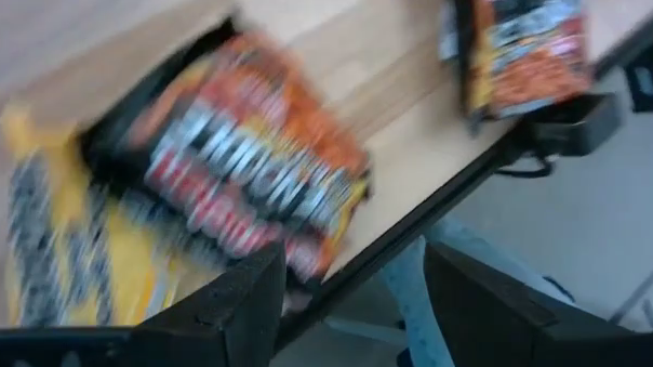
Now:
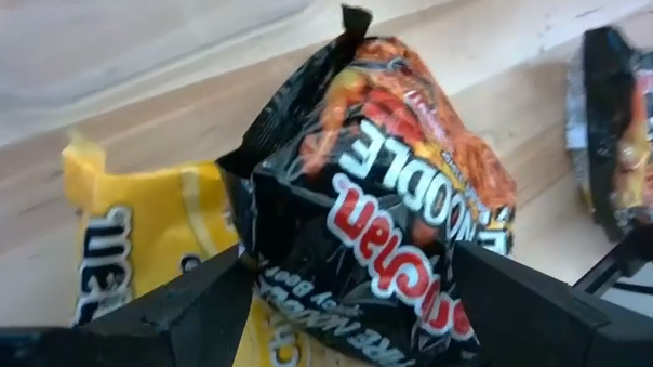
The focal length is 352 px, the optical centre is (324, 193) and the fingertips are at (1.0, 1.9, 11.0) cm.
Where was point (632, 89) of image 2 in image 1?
out of view
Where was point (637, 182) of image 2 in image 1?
[482, 85]
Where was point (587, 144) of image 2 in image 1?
[457, 53]
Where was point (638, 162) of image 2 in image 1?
[484, 68]
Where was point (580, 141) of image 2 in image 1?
[450, 51]
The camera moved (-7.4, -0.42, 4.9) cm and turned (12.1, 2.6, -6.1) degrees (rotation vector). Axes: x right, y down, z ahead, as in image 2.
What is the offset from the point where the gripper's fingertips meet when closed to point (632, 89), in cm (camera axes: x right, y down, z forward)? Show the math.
In image 1: out of view, so can't triangulate
Depth ≈ 19.0 cm
Right of the camera ≈ 16.9 cm
Down from the camera ≈ -5.7 cm
From the fingertips = (right, down, depth) - fingertips = (16.9, -5.7, 19.0) - (1.0, 1.9, 11.0) = (15.9, -7.6, 8.0) cm
Would the fingertips close on that exact spot? no
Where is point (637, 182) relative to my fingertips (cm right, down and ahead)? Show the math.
In image 1: (482, 85)
Lens distortion: small
With the camera's turn undone = (482, 85) rotated by (-12.1, -2.6, 6.1) degrees = (464, 179)
Shift in x = 464 - 637 = -173 px
Pixels from centre = 464 - 324 = 140 px
Depth = (focal length · move right - pixels from centre · move ahead) / shift = (352 · (-7.4) - 140 · 4.9) / (-173) = (-2604.8 - 686) / (-173) = -3290.8 / (-173) = 19.0 cm
Right of the camera ≈ 17.2 cm
Down from the camera ≈ -0.6 cm
From the fingertips = (right, down, depth) - fingertips = (17.2, -0.6, 19.0) - (1.0, 1.9, 11.0) = (16.2, -2.5, 8.0) cm
Would the fingertips close on that exact spot? no
